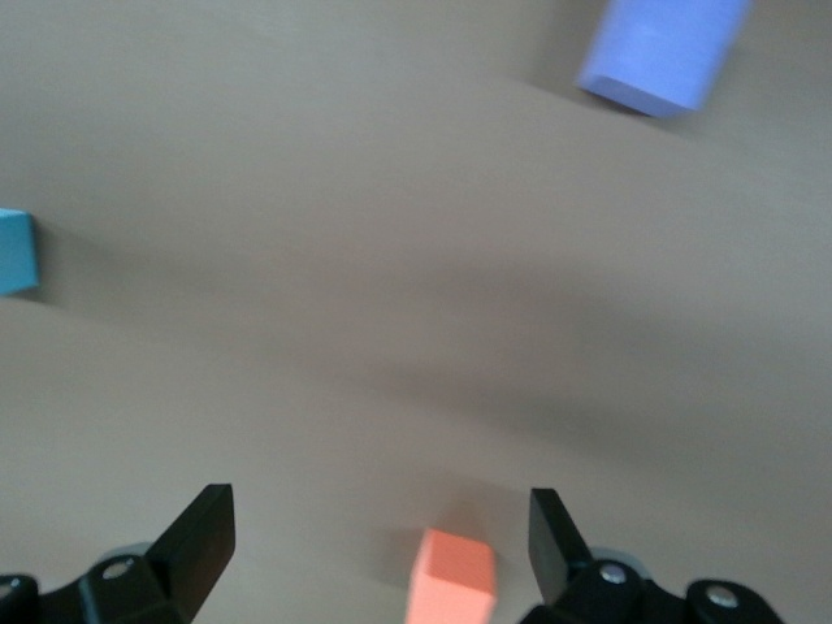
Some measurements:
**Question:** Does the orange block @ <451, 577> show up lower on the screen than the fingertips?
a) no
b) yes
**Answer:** b

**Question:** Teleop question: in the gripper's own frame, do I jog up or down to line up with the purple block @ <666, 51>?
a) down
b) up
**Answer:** b

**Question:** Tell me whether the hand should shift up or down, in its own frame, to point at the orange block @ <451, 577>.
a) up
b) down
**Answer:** b

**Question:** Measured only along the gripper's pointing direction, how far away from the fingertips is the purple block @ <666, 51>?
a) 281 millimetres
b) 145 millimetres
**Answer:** b

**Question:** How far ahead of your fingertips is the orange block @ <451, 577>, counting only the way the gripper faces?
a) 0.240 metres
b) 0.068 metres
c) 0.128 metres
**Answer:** a

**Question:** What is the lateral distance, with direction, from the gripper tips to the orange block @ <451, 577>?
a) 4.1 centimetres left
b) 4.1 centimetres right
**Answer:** b

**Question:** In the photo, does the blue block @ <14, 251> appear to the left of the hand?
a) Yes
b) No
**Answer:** a

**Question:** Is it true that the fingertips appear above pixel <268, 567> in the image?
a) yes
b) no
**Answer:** a

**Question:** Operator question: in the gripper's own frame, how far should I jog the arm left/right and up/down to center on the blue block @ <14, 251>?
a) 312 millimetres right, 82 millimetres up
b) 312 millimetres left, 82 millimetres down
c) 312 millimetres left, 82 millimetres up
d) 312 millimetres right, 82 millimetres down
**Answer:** c

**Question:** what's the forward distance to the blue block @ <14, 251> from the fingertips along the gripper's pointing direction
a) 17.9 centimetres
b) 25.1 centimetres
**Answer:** b

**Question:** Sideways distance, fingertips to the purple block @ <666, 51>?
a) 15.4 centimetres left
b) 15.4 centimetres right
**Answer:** b

